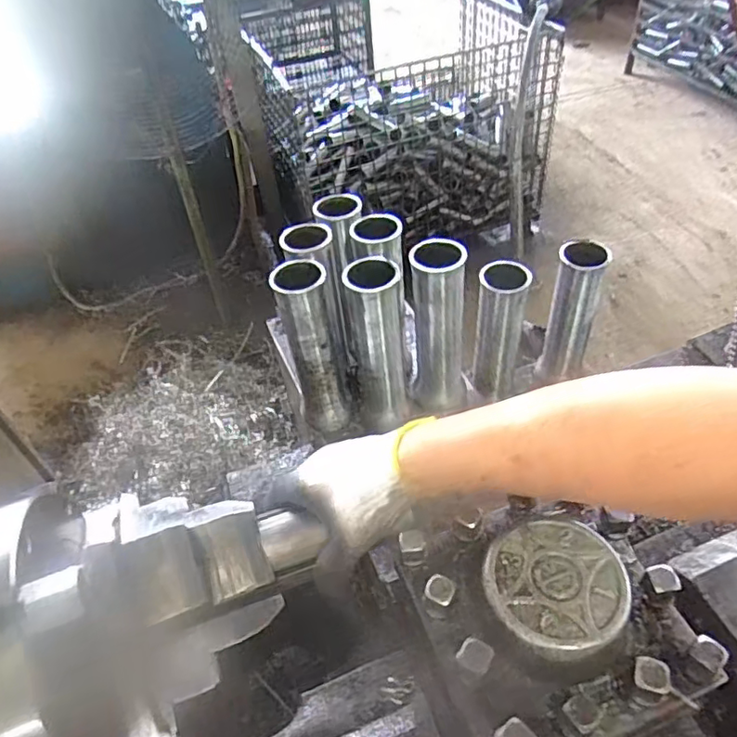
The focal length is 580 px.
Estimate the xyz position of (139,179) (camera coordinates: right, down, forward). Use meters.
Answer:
(-0.866, -0.715, 2.200)

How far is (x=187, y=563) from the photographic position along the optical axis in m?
0.410

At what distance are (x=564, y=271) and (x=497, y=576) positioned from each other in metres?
0.370

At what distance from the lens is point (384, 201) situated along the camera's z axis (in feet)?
6.725

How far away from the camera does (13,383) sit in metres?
2.043

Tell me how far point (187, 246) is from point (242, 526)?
204.2cm

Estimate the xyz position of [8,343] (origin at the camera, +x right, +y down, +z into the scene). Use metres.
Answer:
(-1.342, -0.092, 2.167)

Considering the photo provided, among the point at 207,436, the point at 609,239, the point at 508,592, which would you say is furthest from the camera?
the point at 609,239

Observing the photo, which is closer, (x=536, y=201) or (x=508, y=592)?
(x=508, y=592)

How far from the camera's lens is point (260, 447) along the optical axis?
1173 mm

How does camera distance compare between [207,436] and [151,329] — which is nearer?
[207,436]

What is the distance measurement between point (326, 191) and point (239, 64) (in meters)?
0.503

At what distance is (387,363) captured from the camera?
1.896 feet

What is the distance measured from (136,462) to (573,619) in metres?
1.002

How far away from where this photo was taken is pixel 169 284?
229.6 cm

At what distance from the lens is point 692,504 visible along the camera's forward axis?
0.287 meters

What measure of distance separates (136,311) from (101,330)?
14.6 cm

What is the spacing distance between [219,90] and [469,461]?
1965 mm

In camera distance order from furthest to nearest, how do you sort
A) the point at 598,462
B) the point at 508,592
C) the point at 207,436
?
the point at 207,436
the point at 508,592
the point at 598,462

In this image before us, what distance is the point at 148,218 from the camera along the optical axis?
7.372 feet

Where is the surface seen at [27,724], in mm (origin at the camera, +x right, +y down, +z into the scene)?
(-201, 210, 342)

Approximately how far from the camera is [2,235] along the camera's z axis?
2.168m

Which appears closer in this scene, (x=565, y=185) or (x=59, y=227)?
(x=59, y=227)
